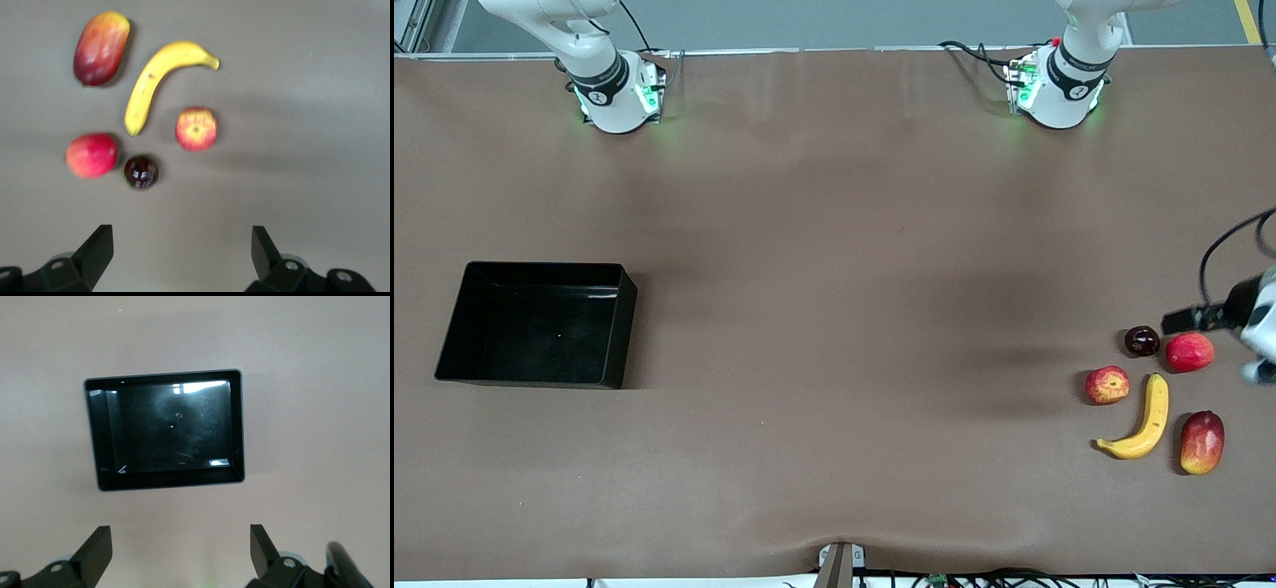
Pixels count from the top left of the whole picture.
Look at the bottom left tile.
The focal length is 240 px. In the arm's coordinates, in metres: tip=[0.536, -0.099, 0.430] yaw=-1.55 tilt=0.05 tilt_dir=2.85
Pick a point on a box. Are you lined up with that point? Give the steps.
Box: at (238, 427)
Where the gripper would land: (193, 436)
Gap right in the image ≈ 0.105 m
Gap up in the image ≈ 0.030 m
Image right, in the arm's axes = (cos(yaw), sin(yaw)) = (cos(-1.55), sin(-1.55)) = (0.021, -1.000)
Image up, in the arm's axes = (-sin(yaw), cos(yaw)) = (1.000, 0.021)
Move = gap right * image right + gap up * image up = 0.105 * (0.021, -1.000) + 0.030 * (1.000, 0.021) = (0.032, -0.104) m
Target = tip + move = (0.536, -0.099) + (0.032, -0.104) = (0.568, -0.203) m
Distance to move = sqrt(0.032^2 + (-0.104)^2) = 0.109 m
Lined up (within 0.02 m)? 0.109 >= 0.02, so no
